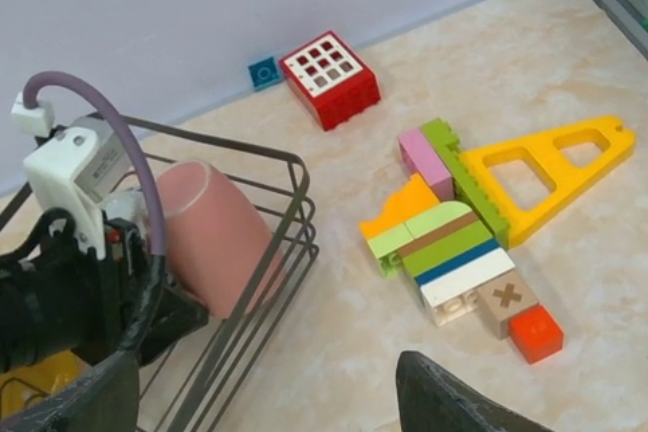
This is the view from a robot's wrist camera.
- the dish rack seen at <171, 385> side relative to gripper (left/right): Left
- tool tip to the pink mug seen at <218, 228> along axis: 20 cm
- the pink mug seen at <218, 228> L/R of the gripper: Left
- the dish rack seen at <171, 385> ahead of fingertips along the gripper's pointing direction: 16 cm
